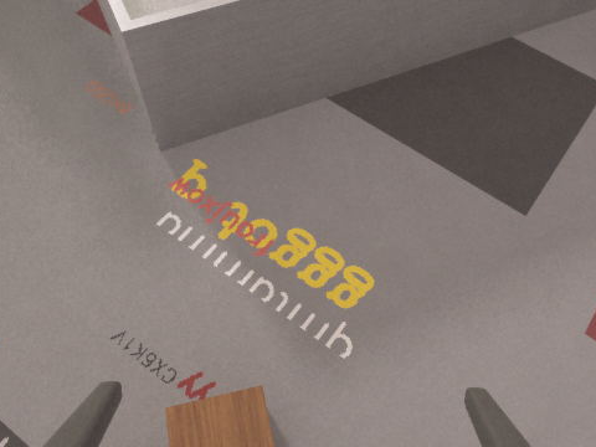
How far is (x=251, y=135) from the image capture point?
326mm

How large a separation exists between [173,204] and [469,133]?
17.0 centimetres

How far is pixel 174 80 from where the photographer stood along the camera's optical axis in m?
0.280

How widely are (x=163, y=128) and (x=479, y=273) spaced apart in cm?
17.7

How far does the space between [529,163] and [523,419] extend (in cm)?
14.1

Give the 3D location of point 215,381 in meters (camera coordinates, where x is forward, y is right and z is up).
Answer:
(0.260, -0.036, -0.070)

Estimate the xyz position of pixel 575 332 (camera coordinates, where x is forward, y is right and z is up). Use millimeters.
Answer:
(272, 133, -52)

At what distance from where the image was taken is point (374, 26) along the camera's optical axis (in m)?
0.307

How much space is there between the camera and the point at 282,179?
0.312 meters

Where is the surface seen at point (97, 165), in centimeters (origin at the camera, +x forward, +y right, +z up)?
(31.5, -10.6, 3.1)

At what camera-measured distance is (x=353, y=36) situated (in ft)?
1.006

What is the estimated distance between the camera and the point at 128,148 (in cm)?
32.1

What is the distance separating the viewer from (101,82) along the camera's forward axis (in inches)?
13.50

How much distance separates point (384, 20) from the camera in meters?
0.306

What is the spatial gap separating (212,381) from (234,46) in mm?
155

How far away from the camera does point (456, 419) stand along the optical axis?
253mm
